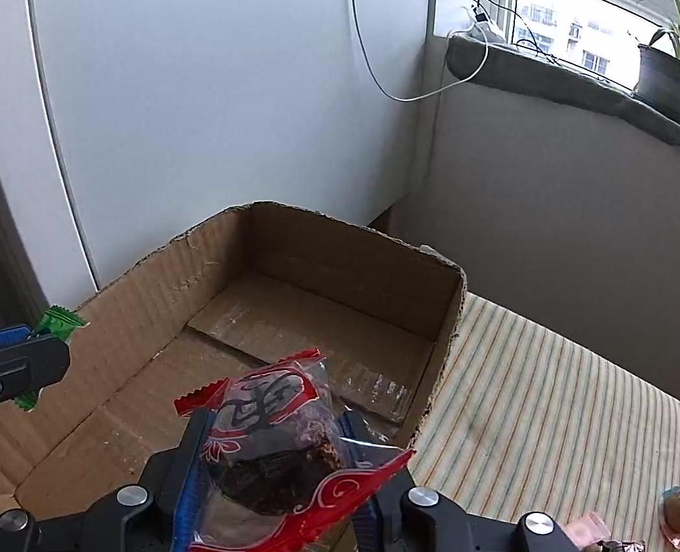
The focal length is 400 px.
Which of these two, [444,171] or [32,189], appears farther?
[444,171]

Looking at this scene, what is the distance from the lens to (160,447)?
179 mm

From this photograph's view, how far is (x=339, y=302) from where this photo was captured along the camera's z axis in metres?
0.285

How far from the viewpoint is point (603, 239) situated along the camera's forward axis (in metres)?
0.581

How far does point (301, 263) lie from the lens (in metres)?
0.286

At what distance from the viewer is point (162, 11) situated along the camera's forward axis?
19.7cm

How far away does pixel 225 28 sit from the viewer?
0.819 feet

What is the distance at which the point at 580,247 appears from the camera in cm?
61.2

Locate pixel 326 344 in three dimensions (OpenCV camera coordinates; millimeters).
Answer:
(-8, 43, 253)

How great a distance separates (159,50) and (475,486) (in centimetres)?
32.2

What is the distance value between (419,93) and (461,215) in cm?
23.2

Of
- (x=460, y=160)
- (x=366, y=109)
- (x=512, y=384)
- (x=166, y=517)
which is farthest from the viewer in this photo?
(x=460, y=160)

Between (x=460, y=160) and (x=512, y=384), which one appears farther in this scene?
(x=460, y=160)

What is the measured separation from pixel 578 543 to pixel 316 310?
8.98 inches

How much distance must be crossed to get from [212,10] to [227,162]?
0.426ft

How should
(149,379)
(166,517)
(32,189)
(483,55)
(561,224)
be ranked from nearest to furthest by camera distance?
1. (166,517)
2. (32,189)
3. (149,379)
4. (483,55)
5. (561,224)

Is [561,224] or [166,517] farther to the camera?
[561,224]

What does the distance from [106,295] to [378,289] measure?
16.9 cm

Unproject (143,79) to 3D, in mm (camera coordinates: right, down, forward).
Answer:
(-117, -129, 211)

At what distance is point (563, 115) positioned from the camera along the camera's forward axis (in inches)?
21.04

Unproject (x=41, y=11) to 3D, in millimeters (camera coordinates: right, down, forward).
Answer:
(-141, -145, 128)

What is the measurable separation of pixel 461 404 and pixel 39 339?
0.226 m

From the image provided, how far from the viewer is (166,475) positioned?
2.88 inches
